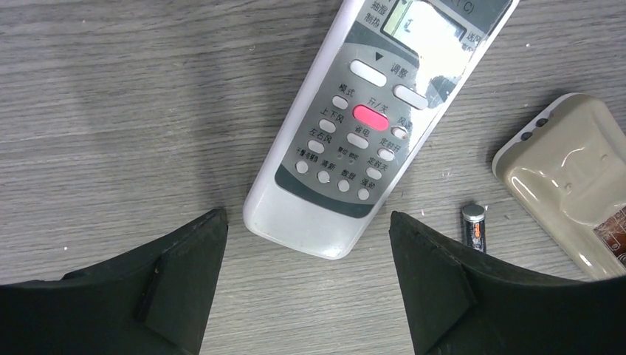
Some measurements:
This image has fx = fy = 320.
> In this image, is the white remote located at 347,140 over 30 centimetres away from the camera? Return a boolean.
false
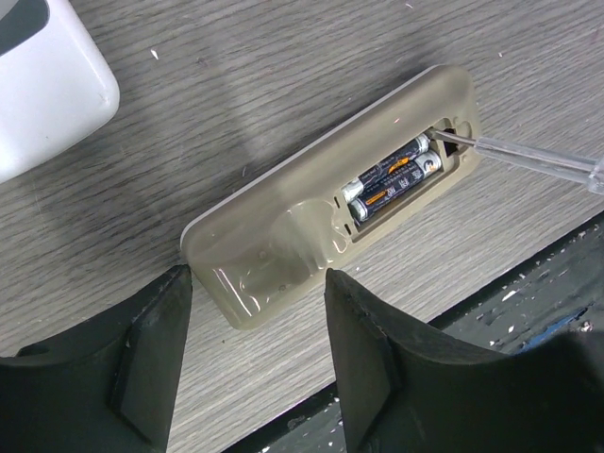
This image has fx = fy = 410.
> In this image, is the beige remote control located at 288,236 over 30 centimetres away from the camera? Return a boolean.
false
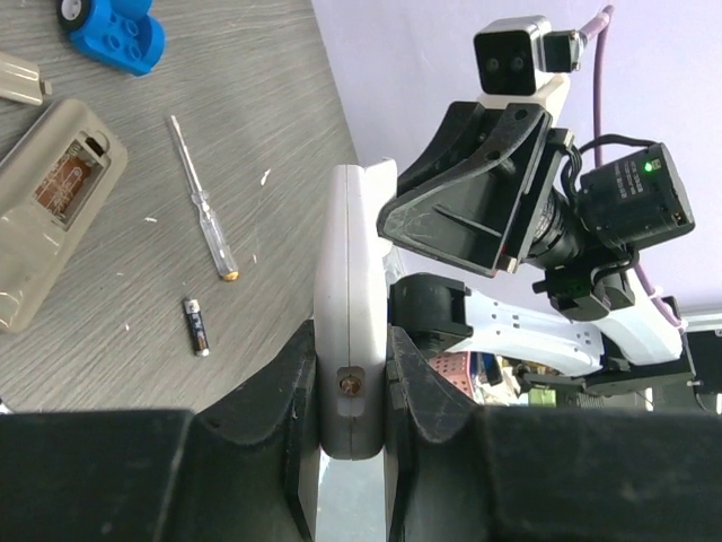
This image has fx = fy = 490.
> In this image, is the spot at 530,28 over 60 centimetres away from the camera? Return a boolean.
false
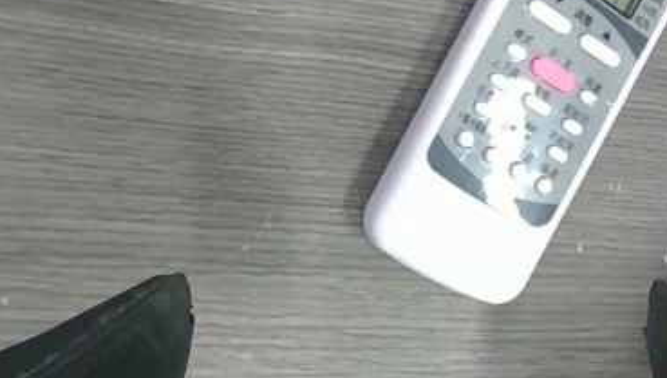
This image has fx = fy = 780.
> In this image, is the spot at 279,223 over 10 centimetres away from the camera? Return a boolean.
true
